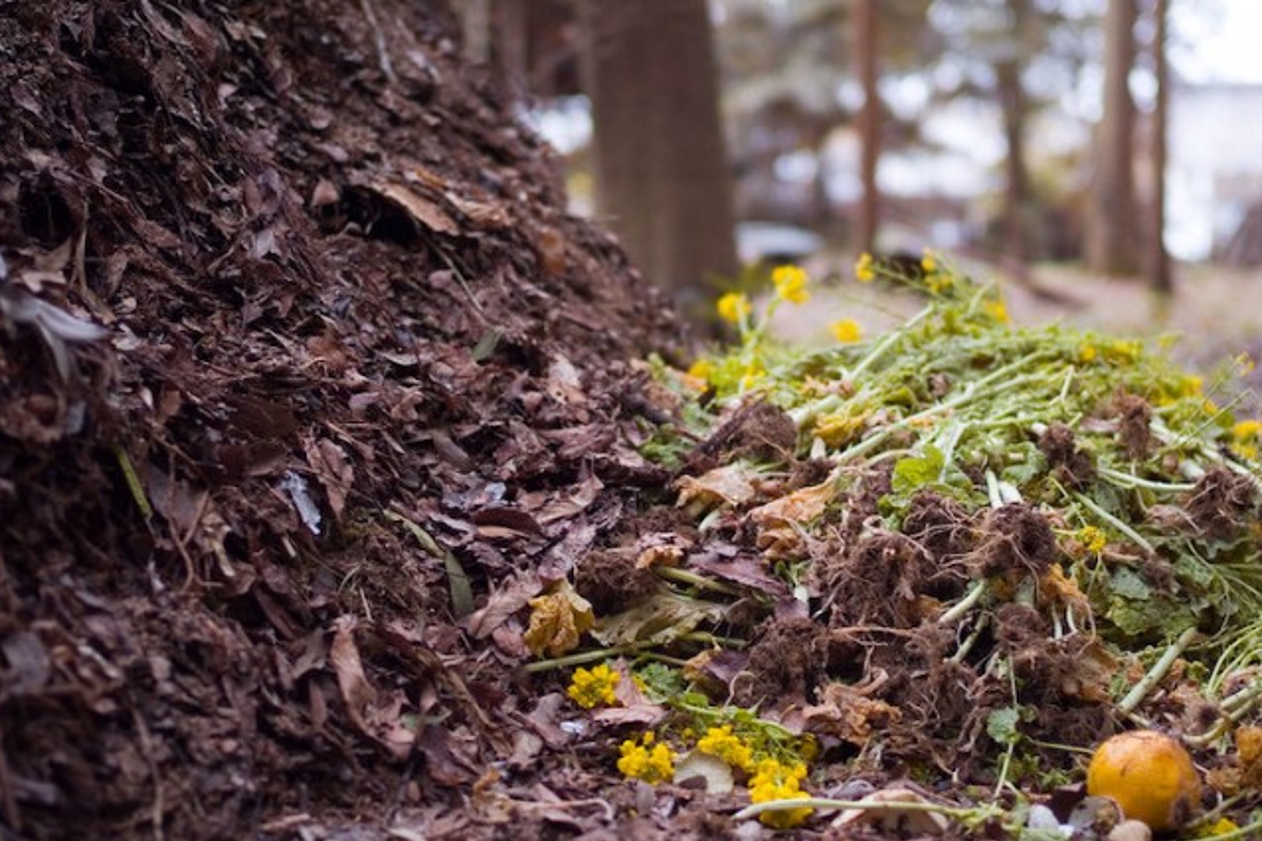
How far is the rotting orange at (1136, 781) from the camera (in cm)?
209.2
